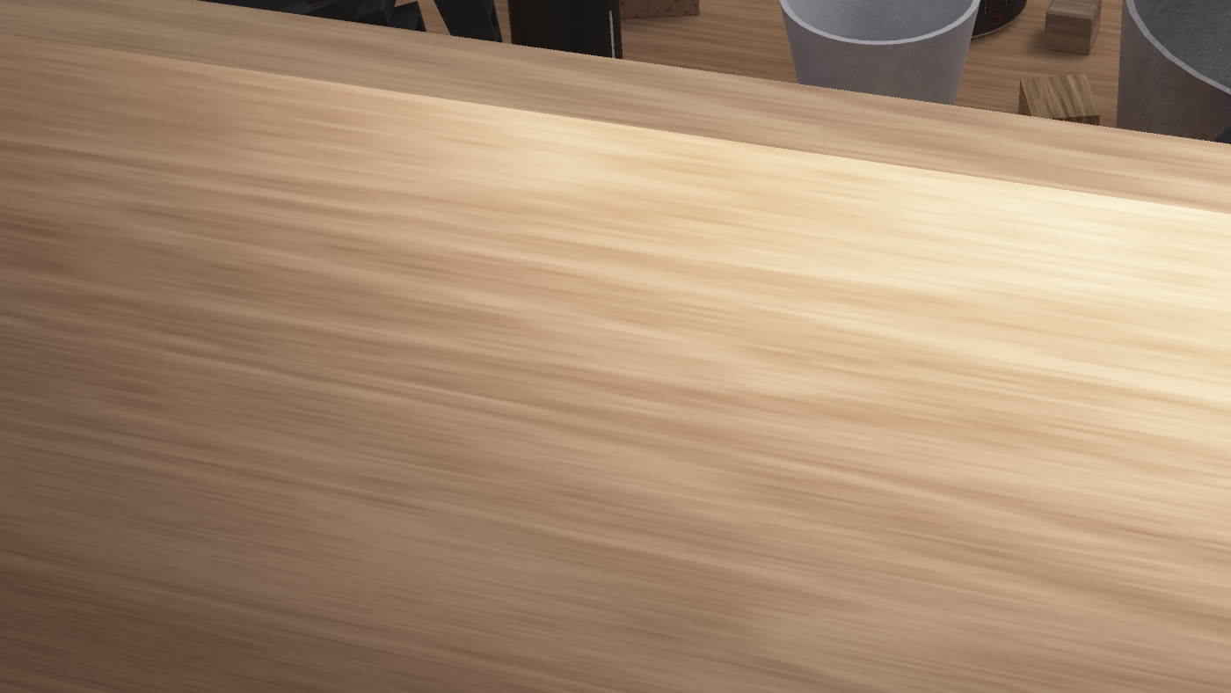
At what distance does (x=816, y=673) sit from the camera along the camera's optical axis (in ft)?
1.698

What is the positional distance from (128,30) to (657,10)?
0.803m

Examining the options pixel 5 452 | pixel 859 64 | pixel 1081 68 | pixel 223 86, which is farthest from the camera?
pixel 1081 68

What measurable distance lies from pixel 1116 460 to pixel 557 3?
76.0cm

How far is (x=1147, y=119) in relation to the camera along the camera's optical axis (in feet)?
3.418

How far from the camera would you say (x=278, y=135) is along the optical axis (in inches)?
18.71

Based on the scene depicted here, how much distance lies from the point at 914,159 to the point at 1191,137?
611 millimetres

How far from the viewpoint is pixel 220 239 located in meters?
0.497

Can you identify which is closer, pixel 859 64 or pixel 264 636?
pixel 264 636

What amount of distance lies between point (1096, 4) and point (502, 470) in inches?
30.43

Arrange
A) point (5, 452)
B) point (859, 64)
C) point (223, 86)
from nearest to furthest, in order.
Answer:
point (223, 86) < point (5, 452) < point (859, 64)

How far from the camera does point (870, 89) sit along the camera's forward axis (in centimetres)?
112.3

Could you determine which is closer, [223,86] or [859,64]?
[223,86]

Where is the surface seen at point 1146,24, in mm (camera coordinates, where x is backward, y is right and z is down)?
(-1112, 232, -141)

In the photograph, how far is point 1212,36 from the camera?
3.782 ft

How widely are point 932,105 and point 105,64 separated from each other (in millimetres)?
155

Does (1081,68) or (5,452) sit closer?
(5,452)

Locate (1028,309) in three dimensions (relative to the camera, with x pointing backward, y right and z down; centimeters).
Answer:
(-44.2, 7.2, -0.6)

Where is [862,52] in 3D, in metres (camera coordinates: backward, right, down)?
(-1.107, 0.107, -0.128)

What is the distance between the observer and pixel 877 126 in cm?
44.2

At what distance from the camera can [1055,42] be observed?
1.224 meters

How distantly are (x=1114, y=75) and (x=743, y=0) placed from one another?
0.630ft

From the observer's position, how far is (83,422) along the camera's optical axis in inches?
21.46
